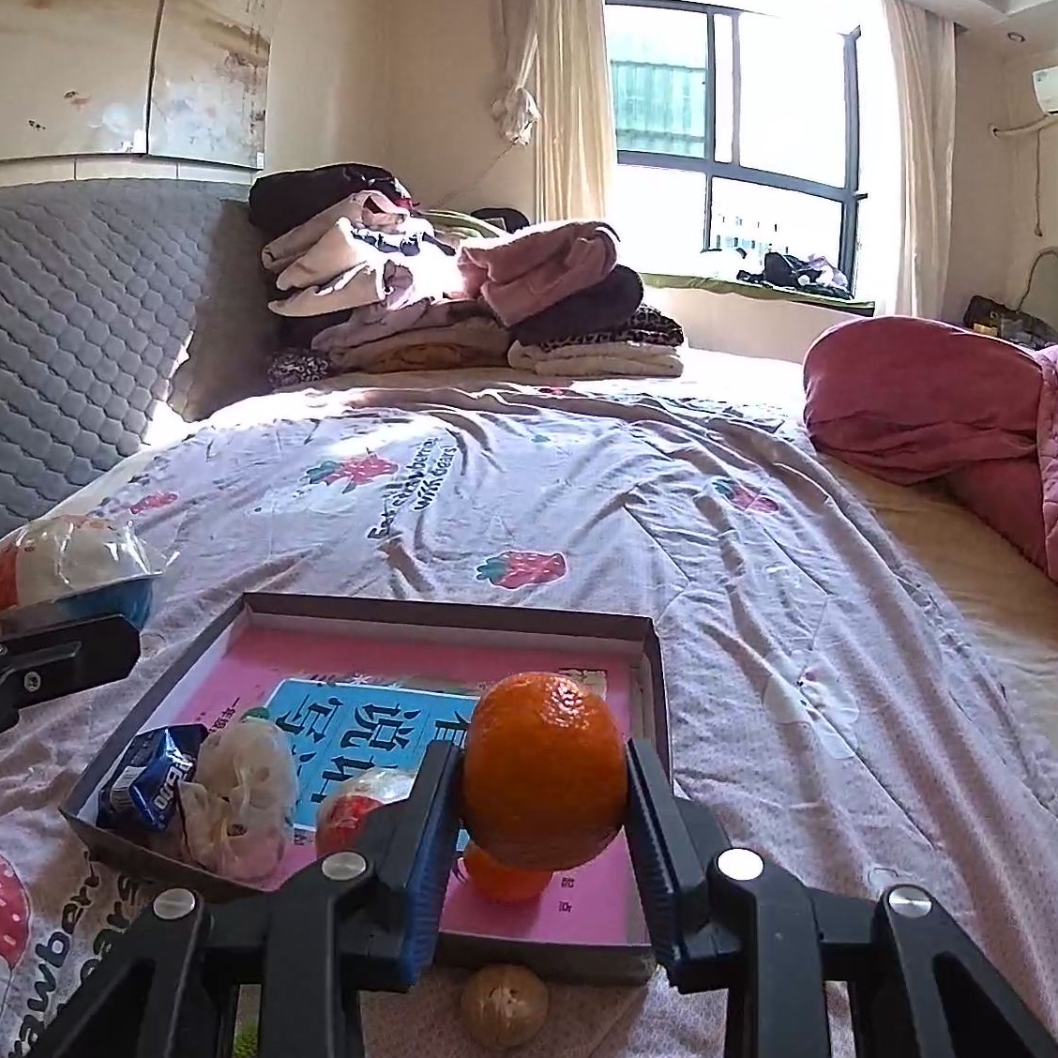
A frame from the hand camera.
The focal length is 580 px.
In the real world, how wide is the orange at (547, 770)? I'd say 1.2 inches.
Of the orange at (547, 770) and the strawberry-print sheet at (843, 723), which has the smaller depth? The orange is closer.
